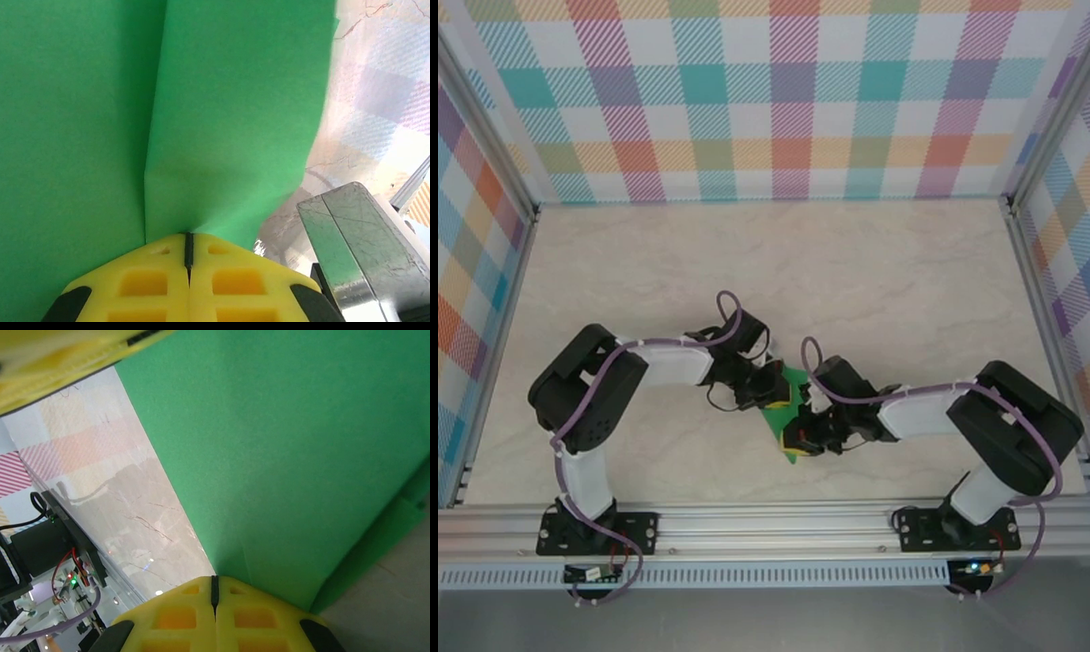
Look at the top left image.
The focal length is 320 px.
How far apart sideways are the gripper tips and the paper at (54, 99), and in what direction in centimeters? left by 2.2 cm
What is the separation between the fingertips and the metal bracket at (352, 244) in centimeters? 4.6 cm
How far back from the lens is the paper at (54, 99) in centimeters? 4.9 cm
